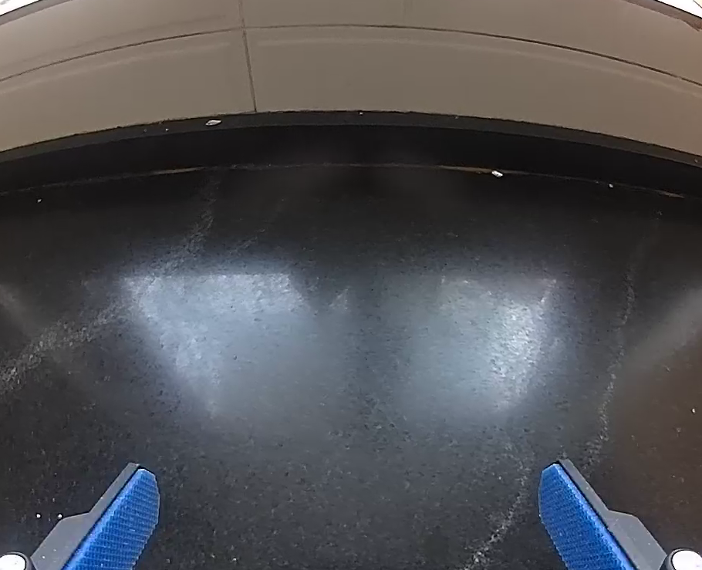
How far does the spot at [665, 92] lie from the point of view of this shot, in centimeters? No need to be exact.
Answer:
30
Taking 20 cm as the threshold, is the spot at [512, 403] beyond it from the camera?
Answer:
Yep
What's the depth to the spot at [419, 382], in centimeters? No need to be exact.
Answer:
26
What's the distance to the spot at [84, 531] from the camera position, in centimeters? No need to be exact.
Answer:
7
